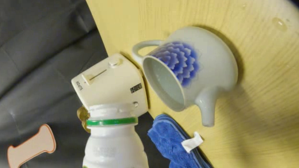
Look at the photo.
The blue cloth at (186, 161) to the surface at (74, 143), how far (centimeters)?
38.9 centimetres
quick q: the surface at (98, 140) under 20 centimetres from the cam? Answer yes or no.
yes
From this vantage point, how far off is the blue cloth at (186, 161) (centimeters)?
31.4 centimetres
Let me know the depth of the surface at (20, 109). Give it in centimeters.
50.9 centimetres
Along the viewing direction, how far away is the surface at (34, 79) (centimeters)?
51.2 centimetres
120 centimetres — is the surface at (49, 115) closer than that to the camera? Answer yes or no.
yes
